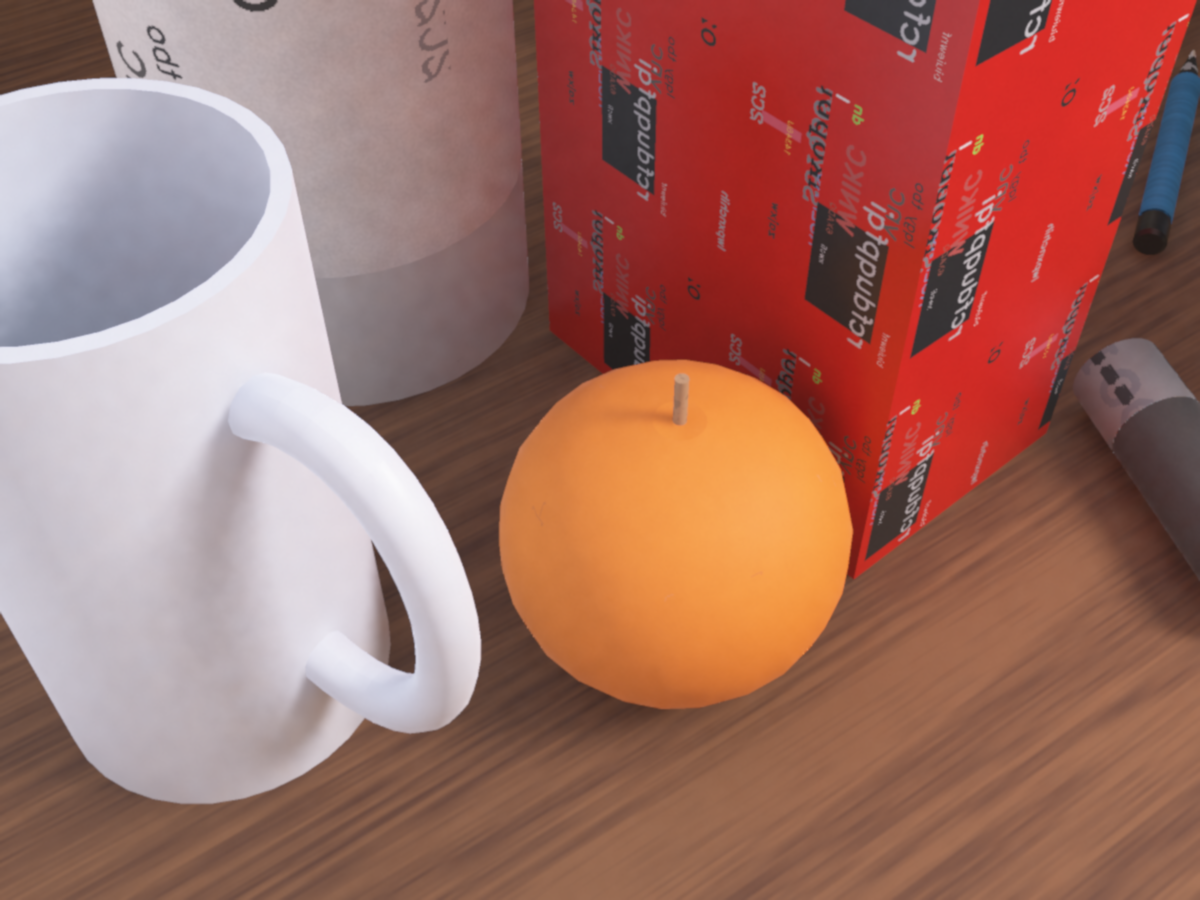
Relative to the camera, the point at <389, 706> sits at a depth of 225 millimeters.
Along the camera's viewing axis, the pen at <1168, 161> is 372 millimeters out.
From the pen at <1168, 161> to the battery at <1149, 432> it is 120 millimeters.
